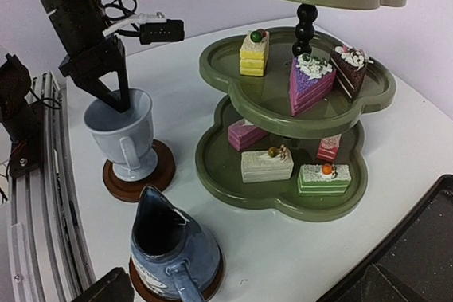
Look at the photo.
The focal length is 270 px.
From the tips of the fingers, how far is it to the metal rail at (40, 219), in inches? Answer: 14.0
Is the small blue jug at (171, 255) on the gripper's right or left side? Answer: left
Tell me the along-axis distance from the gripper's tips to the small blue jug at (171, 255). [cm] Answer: 8.5
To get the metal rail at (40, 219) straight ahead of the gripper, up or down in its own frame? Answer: down
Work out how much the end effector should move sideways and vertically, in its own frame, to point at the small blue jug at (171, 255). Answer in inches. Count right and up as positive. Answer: [-2.4, -3.2]
